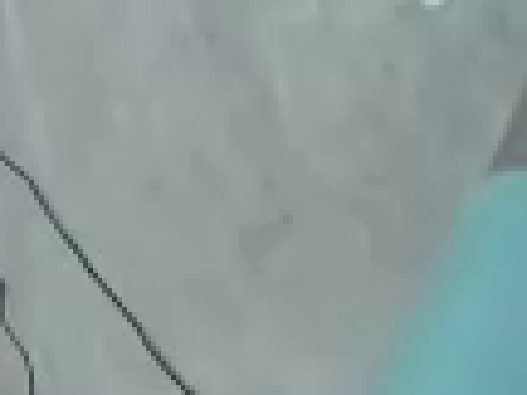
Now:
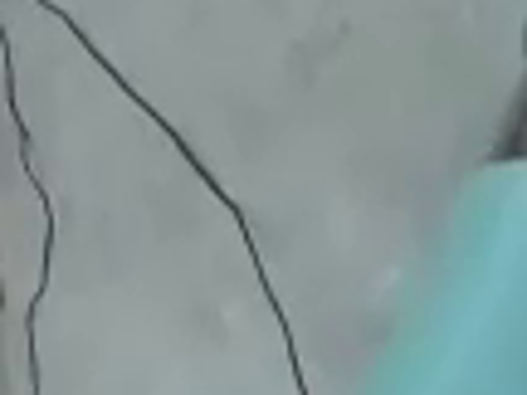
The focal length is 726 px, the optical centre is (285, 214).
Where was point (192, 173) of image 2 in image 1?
[160, 341]
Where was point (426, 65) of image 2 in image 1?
[365, 262]
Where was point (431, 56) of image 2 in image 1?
[368, 253]
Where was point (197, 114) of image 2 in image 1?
[160, 287]
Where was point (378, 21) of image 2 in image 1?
[316, 215]
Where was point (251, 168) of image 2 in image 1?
[213, 343]
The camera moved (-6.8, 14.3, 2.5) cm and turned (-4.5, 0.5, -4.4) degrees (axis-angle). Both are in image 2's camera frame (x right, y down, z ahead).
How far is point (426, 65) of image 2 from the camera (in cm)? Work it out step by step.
Same point in image 1: (365, 262)
Lens distortion: small
Corrected for the turn = (365, 262) rotated by (4.5, -0.5, 4.4) degrees = (357, 211)
Shift in y = 211 - 65 = 146 px
Pixels from centre = 211 - 214 = -3 px
Depth = (focal length · move down - pixels from centre · move ahead) / shift = (726 · 14.3 - (-3) · 2.5) / 146 = (10381.8 - (-7.5)) / 146 = 10389.3 / 146 = 71.2 cm
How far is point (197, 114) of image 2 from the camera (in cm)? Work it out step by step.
Same point in image 1: (160, 287)
Lens distortion: small
Corrected for the turn = (160, 287) rotated by (4.5, -0.5, 4.4) degrees = (151, 220)
Shift in y = 220 - 114 = 106 px
Pixels from centre = 220 - 214 = 6 px
Depth = (focal length · move down - pixels from centre · move ahead) / shift = (726 · 14.3 - 6 · 2.5) / 106 = (10381.8 - 15) / 106 = 10366.8 / 106 = 97.8 cm
